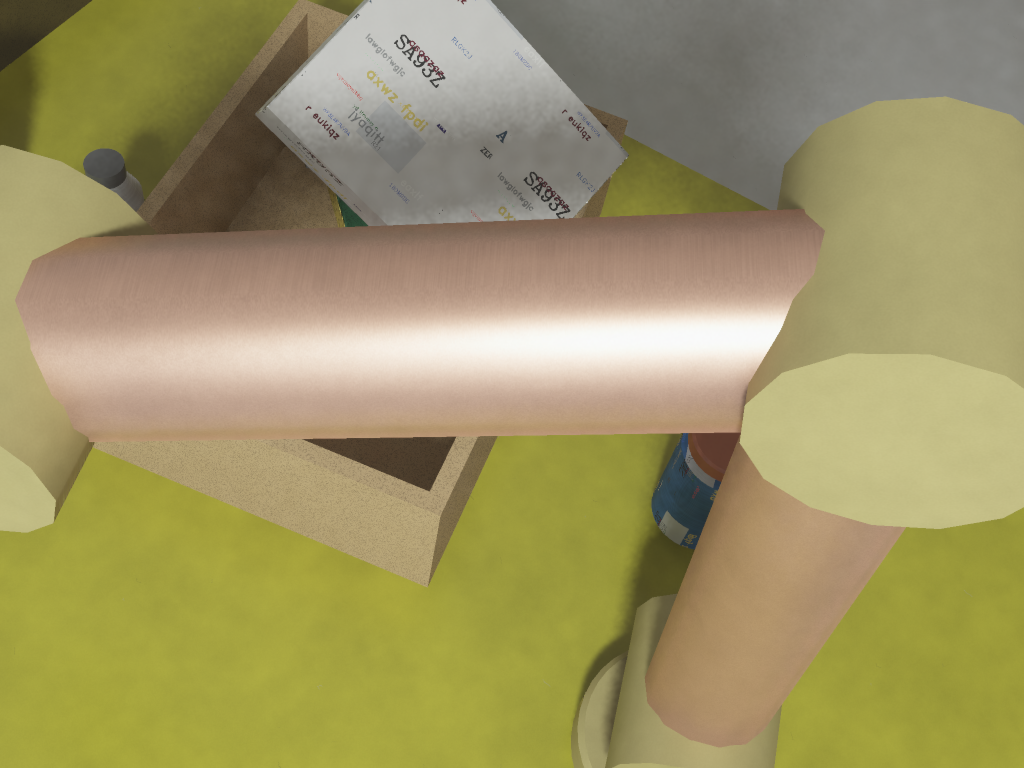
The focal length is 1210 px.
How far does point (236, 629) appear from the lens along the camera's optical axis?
2.802 ft

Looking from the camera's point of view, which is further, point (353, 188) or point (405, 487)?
point (353, 188)

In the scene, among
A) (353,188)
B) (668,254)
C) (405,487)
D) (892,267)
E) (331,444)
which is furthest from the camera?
(331,444)

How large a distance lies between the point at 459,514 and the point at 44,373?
51.0cm

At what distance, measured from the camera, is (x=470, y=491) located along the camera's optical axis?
3.030ft

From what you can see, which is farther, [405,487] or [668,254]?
[405,487]

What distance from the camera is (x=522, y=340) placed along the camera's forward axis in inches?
15.74

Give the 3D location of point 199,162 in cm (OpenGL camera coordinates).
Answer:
(-24.0, 17.0, -92.9)

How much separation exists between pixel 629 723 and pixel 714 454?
0.202 metres

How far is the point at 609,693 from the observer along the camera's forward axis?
2.716ft

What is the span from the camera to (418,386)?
410 millimetres

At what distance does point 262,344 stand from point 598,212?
2.281ft

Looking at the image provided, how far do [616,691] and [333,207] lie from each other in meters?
0.488

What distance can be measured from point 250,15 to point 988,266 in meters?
0.964

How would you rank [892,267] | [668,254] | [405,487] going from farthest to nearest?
[405,487], [668,254], [892,267]

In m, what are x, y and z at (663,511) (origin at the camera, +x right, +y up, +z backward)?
(0.115, -0.097, -0.917)

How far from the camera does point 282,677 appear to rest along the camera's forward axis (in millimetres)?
840

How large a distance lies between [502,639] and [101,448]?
1.095 feet

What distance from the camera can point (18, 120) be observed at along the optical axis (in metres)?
1.075

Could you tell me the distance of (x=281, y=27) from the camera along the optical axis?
3.312ft

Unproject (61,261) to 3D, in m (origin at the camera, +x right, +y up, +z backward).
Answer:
(-0.161, 0.044, -0.433)

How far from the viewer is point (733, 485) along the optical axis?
1.683 ft

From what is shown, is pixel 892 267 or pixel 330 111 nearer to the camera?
pixel 892 267
